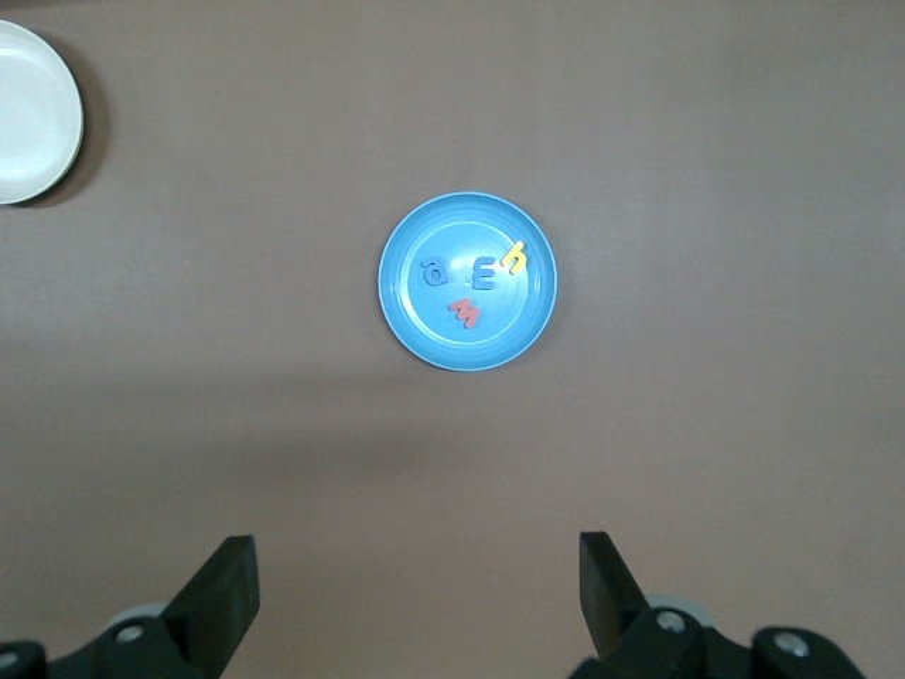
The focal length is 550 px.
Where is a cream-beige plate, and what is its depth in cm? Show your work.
Position in the image: (28, 115)
Opposite edges: (42, 38), (42, 194)
Apparent size = 194 - 38 = 156 px
True size ≈ 16.7 cm
Depth = focal length * true size / apparent size = 550 * 16.7 / 156 = 58.9 cm
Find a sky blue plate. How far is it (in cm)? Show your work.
Position in the image: (426, 333)
Opposite edges: (378, 282), (557, 282)
Apparent size = 557 - 378 = 179 px
True size ≈ 19.8 cm
Depth = focal length * true size / apparent size = 550 * 19.8 / 179 = 60.8 cm
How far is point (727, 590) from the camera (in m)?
0.649
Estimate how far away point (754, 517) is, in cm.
64.1
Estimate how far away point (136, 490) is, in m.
0.655
